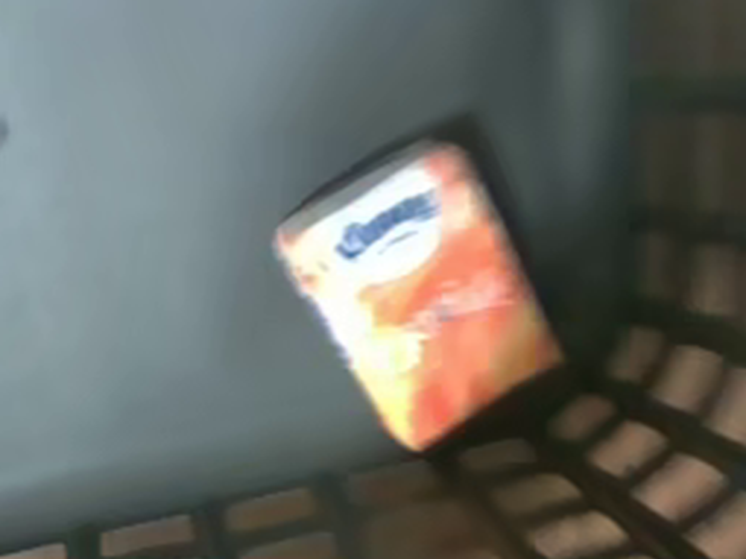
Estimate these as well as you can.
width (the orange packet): 2.2in.
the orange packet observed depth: 10.3in.
